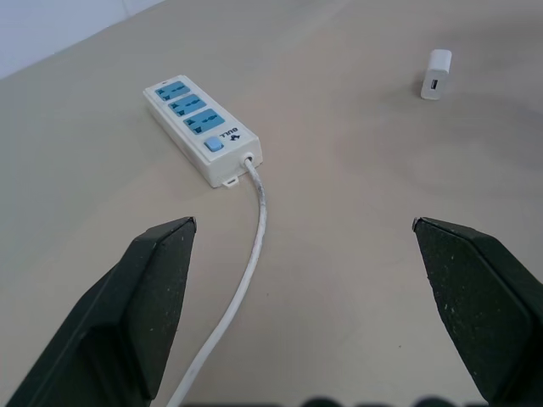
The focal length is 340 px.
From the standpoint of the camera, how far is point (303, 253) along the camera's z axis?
0.837 feet

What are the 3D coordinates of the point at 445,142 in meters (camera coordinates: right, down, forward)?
(0.168, -0.060, 0.320)

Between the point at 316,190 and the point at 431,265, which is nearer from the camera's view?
the point at 431,265

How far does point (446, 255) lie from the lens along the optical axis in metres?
0.085

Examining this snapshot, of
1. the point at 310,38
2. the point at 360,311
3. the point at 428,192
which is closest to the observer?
the point at 360,311

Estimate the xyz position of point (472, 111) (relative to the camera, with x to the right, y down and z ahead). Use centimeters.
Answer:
(21.0, -9.8, 34.6)

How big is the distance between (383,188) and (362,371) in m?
0.153

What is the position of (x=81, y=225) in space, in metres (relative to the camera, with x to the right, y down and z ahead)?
(-0.167, 0.018, 0.292)

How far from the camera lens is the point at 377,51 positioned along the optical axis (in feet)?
1.452

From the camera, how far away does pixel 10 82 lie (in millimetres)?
483

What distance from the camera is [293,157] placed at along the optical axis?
12.82 inches

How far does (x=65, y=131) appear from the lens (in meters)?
0.387

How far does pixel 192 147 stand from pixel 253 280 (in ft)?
0.446

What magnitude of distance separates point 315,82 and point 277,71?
5.6 centimetres

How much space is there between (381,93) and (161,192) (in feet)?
0.870

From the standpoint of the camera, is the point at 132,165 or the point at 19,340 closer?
the point at 19,340

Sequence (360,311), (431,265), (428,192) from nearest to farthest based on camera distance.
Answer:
(431,265)
(360,311)
(428,192)

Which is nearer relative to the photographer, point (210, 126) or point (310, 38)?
point (210, 126)

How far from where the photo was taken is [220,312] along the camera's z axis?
23.0 cm

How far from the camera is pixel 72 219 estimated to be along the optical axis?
0.297 m

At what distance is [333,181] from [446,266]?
218mm

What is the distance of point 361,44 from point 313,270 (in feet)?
1.173

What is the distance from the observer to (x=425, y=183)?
0.290 m
